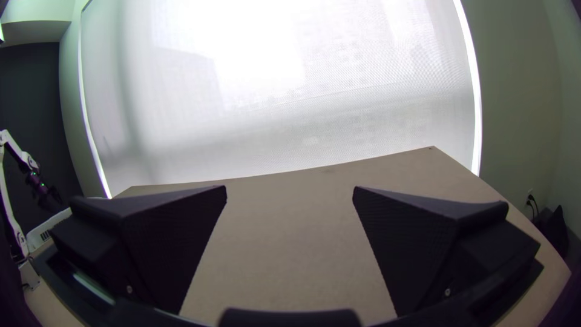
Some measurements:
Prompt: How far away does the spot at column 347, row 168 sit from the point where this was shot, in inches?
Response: About 20.4 in from the camera.

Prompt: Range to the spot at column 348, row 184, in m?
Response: About 0.425 m from the camera.

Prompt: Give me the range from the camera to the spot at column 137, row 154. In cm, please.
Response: 77.5 cm or so.

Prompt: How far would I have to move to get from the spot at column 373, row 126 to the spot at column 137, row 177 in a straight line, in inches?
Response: ~41.6 in

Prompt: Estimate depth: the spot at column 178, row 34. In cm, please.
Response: It's roughly 61.6 cm from the lens.

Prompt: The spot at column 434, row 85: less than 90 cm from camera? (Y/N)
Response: Y.

